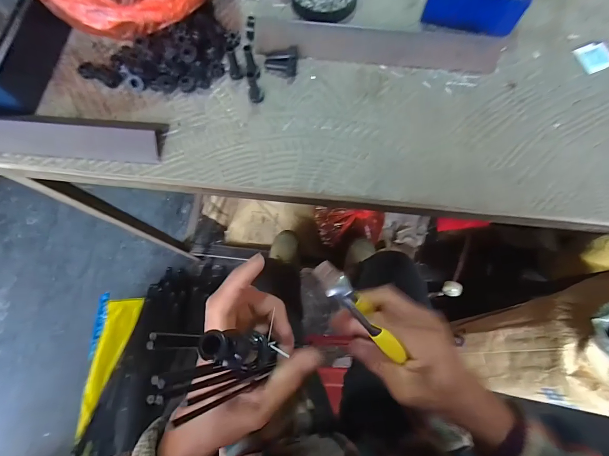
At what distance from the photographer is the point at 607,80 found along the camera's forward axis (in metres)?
0.365

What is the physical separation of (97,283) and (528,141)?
1.344 meters

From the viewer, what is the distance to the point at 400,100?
0.356 m

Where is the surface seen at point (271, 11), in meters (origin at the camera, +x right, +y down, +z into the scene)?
(-0.043, -0.282, 0.400)

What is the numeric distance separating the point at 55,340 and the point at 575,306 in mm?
1515

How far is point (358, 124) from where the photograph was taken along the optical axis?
13.56 inches

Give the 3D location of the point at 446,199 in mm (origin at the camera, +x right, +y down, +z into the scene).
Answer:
(145, -29, 313)

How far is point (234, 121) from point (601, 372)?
622mm

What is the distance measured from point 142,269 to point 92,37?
96.7 cm

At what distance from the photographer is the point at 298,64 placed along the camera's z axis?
14.55 inches

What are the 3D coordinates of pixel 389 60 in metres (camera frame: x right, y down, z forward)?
(0.104, -0.204, 0.373)

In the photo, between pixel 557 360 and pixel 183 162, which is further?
pixel 557 360

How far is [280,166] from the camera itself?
0.329m

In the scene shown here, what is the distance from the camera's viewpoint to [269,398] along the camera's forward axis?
0.667 ft

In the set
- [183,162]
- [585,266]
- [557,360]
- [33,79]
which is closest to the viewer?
[183,162]

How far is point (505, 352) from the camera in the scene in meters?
0.609

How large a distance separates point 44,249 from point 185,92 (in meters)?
1.218

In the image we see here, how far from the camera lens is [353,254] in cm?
93.8

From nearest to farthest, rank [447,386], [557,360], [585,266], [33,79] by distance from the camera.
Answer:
[447,386], [33,79], [557,360], [585,266]

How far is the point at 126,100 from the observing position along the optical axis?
14.29 inches

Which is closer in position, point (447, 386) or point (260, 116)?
point (447, 386)

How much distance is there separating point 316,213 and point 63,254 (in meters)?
0.994
